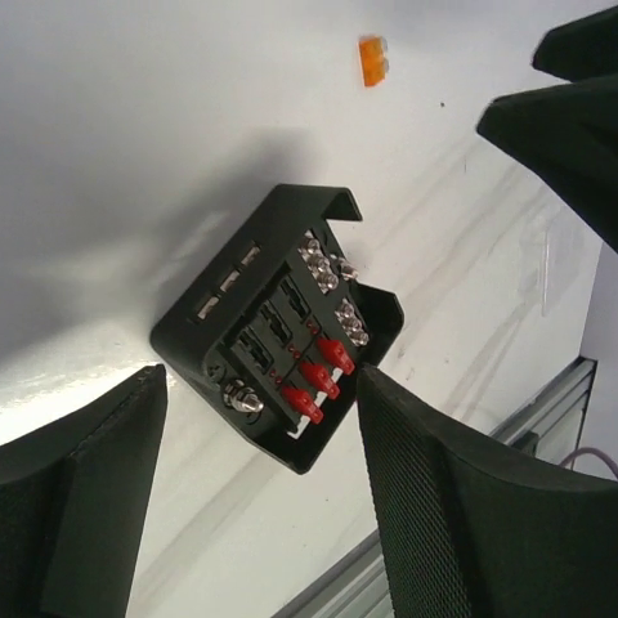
Euclidean distance to the small red fuse at (x=296, y=398) from fingertips ... 5.0 cm.
remaining stroke from the jaw tips to the small orange fuse at (x=371, y=45) ... 14.9 cm.
the small orange fuse at (x=371, y=45) side relative to gripper (left/right) ... Right.
